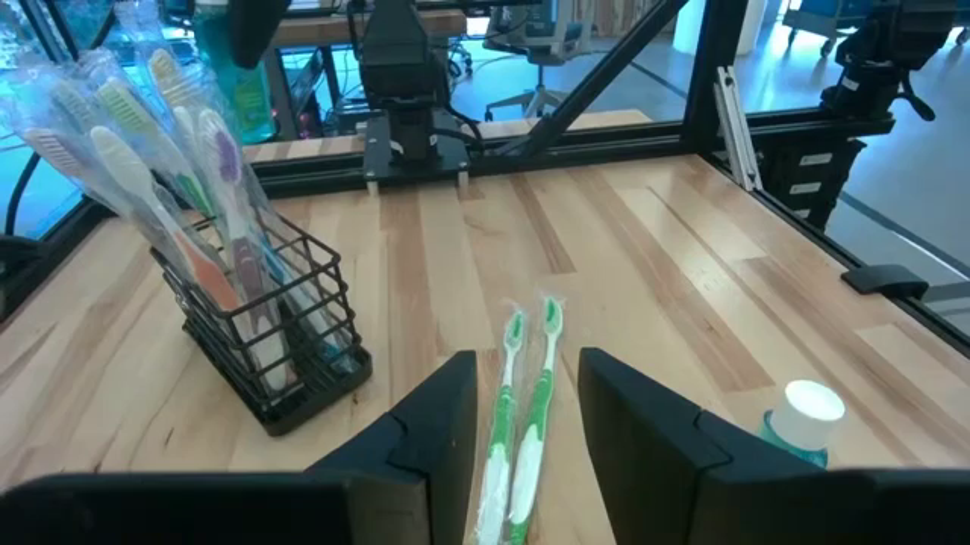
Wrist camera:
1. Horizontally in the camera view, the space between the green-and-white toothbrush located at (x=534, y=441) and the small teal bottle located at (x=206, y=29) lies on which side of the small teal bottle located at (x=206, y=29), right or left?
right
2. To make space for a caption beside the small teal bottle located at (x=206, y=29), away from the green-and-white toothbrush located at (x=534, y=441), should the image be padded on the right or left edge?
left
